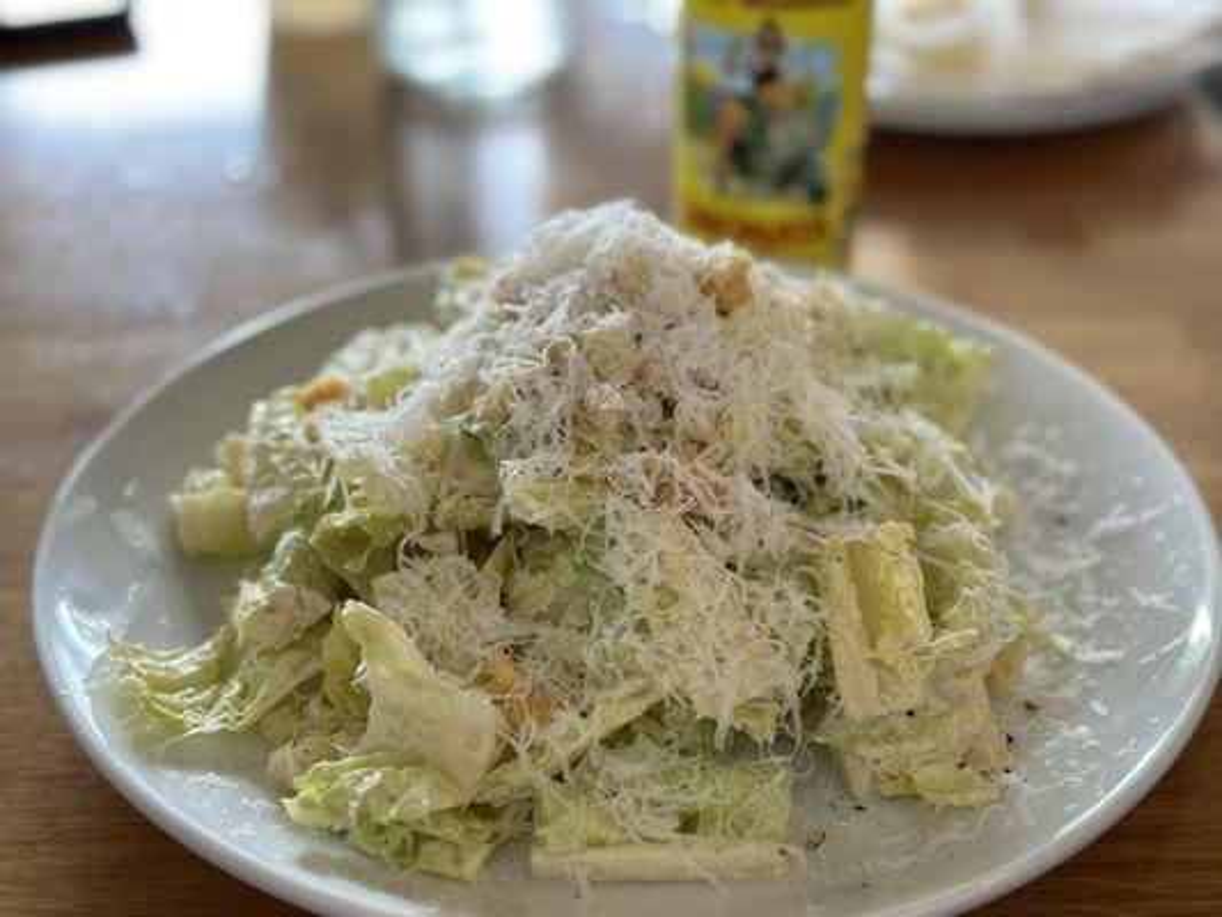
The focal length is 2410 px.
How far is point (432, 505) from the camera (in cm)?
52.8
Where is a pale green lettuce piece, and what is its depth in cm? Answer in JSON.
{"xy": [663, 817], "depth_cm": 48.7}
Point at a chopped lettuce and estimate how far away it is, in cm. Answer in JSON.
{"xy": [606, 565], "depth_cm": 50.5}
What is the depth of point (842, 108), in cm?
69.1
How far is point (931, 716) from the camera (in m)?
0.508
